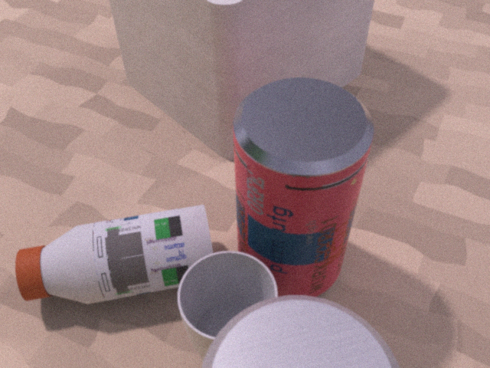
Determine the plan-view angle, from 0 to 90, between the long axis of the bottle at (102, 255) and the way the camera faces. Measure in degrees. 79
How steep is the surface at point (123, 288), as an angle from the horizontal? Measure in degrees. 84
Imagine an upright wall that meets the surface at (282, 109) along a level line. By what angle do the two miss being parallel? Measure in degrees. 90
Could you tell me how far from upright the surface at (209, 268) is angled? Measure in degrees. 2
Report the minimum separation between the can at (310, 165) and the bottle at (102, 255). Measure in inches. 0.6
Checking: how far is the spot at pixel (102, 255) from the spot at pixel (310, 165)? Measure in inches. 5.2
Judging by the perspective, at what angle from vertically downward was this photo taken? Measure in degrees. 41
